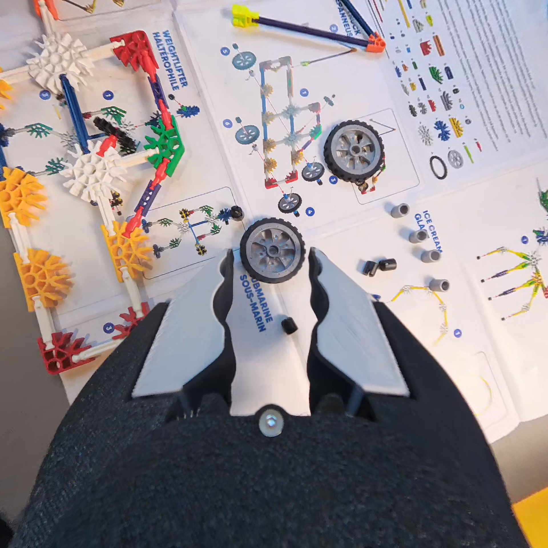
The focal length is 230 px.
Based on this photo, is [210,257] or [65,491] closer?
[65,491]

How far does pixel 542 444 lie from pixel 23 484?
36.1 cm

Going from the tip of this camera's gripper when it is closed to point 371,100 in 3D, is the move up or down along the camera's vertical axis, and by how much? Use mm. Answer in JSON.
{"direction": "up", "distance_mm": 122}

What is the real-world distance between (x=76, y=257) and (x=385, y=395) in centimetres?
18.6

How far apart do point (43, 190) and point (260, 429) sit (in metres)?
0.199

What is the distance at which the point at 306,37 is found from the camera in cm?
17.7

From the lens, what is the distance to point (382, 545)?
0.120 ft

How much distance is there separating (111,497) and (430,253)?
0.199 metres

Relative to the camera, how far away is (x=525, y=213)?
18.9 cm

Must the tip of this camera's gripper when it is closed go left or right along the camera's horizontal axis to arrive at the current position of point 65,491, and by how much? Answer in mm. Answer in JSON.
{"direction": "left", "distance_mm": 40}

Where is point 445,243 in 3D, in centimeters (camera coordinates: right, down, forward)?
(13.3, -2.3, 17.9)

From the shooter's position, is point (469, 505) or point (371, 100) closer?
point (469, 505)

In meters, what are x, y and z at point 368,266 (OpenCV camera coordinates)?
(0.068, -0.005, 0.166)

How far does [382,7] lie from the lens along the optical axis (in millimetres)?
187

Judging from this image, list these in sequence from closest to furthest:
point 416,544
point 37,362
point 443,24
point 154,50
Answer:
point 416,544
point 37,362
point 154,50
point 443,24

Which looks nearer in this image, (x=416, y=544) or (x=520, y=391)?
(x=416, y=544)

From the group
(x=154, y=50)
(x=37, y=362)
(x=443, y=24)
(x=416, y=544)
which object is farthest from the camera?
(x=443, y=24)

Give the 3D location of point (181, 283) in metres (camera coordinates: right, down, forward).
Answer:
(-0.062, 0.006, 0.156)

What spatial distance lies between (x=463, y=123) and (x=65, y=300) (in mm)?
324

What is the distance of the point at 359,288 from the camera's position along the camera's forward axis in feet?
0.330

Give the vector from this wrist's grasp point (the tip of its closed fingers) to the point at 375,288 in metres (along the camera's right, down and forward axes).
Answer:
(0.076, 0.025, 0.019)

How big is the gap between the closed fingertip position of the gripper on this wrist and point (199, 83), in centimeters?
13.5

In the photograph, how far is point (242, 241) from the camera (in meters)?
0.155

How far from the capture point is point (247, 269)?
0.156 metres

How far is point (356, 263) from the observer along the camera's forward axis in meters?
0.171

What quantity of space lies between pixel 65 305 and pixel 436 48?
0.340m

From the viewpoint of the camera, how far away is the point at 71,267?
148 mm
